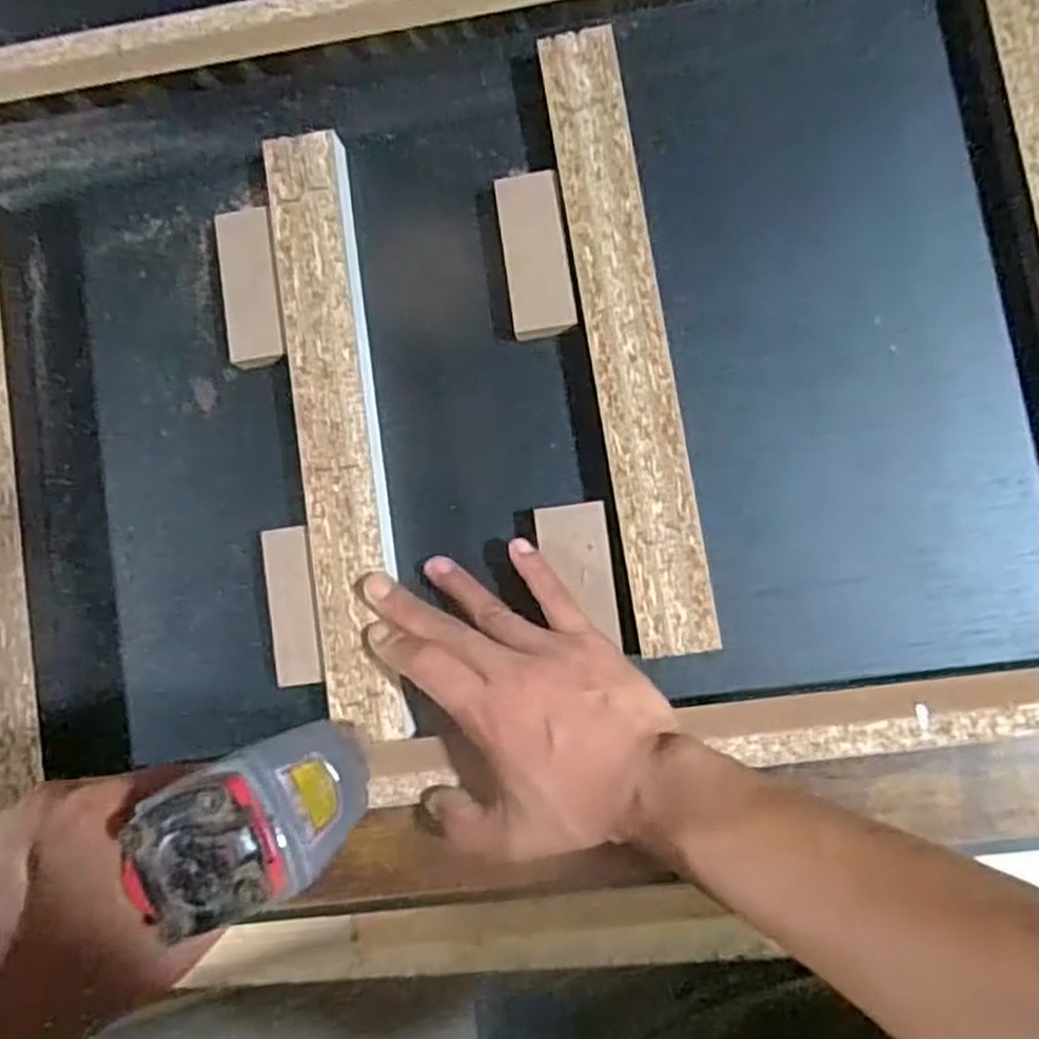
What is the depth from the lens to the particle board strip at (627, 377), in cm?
41.0
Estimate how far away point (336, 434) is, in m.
0.41
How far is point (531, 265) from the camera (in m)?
0.41
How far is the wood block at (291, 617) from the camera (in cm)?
42.2
